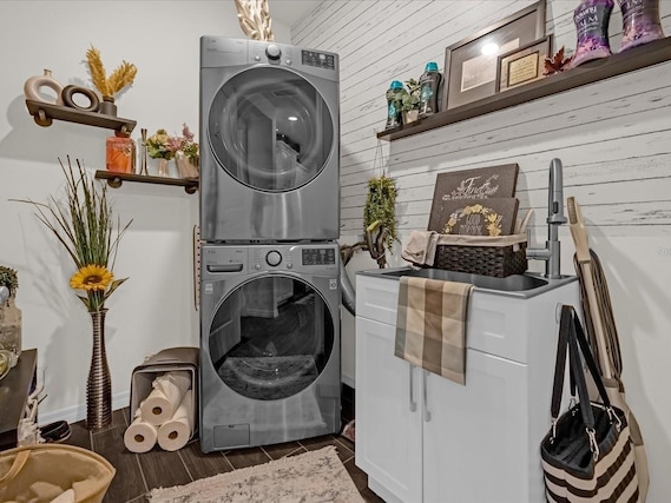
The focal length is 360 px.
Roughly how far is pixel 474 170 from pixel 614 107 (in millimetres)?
534

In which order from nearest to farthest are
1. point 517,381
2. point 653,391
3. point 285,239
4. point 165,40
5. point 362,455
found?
point 517,381, point 653,391, point 362,455, point 285,239, point 165,40

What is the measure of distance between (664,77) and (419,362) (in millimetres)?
1207

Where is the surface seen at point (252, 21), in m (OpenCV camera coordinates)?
(-0.48, -1.34, 2.07)

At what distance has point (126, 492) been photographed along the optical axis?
1451 mm

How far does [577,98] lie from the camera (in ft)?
4.49

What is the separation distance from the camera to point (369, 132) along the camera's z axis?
2307 mm

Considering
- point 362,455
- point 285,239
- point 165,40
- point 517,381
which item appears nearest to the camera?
point 517,381

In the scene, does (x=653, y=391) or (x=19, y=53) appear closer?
(x=653, y=391)

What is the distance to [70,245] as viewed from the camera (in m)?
2.05

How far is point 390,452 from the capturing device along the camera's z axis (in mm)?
1351

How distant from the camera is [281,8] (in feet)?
8.98

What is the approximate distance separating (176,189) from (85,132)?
590 mm

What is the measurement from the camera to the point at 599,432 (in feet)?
3.50

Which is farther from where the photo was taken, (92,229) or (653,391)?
(92,229)

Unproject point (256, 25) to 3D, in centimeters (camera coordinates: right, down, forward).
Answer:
(-46, -132, 207)

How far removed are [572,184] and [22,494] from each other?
2.12m

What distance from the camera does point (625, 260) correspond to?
126 centimetres

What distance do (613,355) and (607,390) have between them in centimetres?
12

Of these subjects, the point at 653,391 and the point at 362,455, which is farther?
the point at 362,455

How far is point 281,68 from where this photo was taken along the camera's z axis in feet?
5.79

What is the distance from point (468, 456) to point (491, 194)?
1.03 metres

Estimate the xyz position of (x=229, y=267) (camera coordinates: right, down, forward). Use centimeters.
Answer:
(-51, 8, 170)
